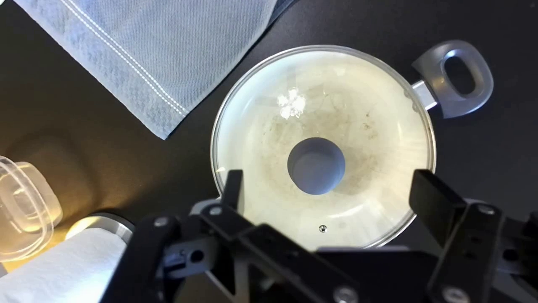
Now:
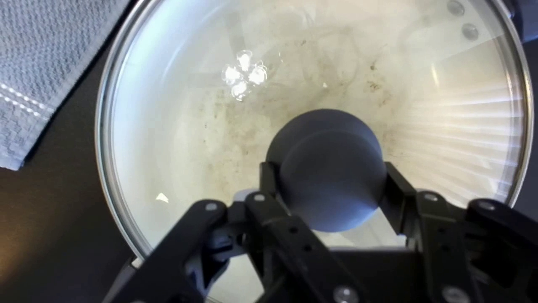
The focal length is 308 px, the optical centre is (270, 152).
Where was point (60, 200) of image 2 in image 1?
[181, 159]
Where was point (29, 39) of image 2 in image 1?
[185, 75]
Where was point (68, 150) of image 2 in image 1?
[191, 133]
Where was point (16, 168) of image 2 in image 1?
[164, 138]
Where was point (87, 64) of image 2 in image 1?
[210, 92]
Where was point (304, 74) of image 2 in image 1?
[325, 113]
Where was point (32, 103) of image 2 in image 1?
[179, 107]
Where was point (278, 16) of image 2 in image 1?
[314, 80]
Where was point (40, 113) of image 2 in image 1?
[182, 112]
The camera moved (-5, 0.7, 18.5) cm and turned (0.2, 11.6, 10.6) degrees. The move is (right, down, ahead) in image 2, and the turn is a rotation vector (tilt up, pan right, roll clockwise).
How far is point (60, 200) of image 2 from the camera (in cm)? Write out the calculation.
Same point in image 1: (181, 159)
Lens distortion: small
With the camera's turn undone = (181, 159) rotated by (-0.2, -11.6, -10.6) degrees = (112, 184)
Parallax in x = 112 − 60 = 52 px
Pixels from centre = 112 − 270 = -158 px
Depth = (focal length × move right − pixels from centre × move ahead) ÷ parallax = (308 × (-5) − (-158) × 18.5) ÷ 52 = (-1540 − (-2923)) ÷ 52 = 1383 ÷ 52 = 26.6 cm
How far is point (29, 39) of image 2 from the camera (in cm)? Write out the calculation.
Same point in image 1: (185, 75)
Lens distortion: small
With the camera's turn undone = (185, 75) rotated by (-0.2, -11.6, -10.6) degrees = (99, 94)
Parallax in x = 99 − 29 = 70 px
Pixels from centre = 99 − 270 = -171 px
Depth = (focal length × move right − pixels from centre × move ahead) ÷ parallax = (308 × (-5) − (-171) × 18.5) ÷ 70 = (-1540 − (-3163.5)) ÷ 70 = 1623.5 ÷ 70 = 23.2 cm
